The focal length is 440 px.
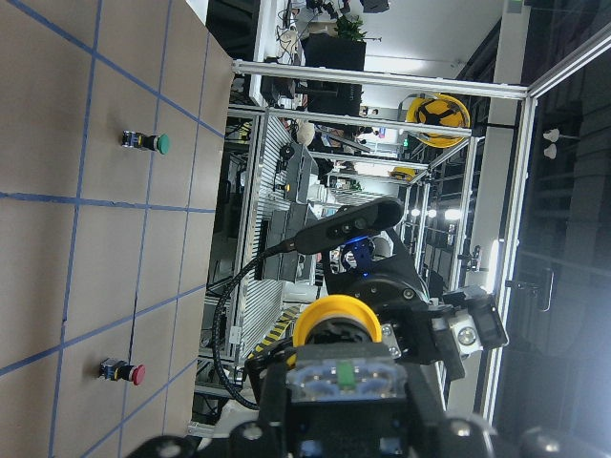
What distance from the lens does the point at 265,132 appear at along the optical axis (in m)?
2.03

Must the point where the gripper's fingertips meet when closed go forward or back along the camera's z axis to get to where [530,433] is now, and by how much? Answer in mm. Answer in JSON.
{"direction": "back", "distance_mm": 54}

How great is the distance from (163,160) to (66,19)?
1.318ft

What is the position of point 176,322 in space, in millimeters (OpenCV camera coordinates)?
(-365, 255, 1224)

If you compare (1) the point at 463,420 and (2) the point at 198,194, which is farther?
(2) the point at 198,194

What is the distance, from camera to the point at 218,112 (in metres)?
1.34

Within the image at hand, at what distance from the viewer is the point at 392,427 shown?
12.8 centimetres

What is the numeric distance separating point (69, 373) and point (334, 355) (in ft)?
2.51

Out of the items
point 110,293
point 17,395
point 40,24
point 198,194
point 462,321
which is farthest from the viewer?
point 198,194

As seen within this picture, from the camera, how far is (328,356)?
150 millimetres

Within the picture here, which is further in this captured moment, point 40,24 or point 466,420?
point 40,24

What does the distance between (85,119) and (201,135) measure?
1.730 feet

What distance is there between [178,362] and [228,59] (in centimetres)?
92.0

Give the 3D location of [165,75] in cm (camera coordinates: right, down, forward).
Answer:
(-31.1, -33.8, 96.6)

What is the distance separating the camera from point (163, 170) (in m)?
1.02

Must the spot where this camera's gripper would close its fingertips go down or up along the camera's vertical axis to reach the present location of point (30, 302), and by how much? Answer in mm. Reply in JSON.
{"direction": "down", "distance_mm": 47}

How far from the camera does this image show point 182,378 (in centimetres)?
133.5

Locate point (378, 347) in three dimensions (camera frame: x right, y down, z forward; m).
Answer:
(0.024, 0.041, 0.153)

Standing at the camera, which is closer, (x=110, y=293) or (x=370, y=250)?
(x=370, y=250)

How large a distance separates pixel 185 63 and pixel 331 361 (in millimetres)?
1058

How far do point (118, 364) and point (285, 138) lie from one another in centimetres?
180.8

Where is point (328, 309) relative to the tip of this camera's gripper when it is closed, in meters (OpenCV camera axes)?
(-0.003, -0.023, 0.033)

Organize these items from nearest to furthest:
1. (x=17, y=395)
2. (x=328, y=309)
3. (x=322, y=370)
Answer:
(x=322, y=370)
(x=328, y=309)
(x=17, y=395)

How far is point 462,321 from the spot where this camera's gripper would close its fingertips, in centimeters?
9.3

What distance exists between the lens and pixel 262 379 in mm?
235

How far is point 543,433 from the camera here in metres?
0.10

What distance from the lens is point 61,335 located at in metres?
0.72
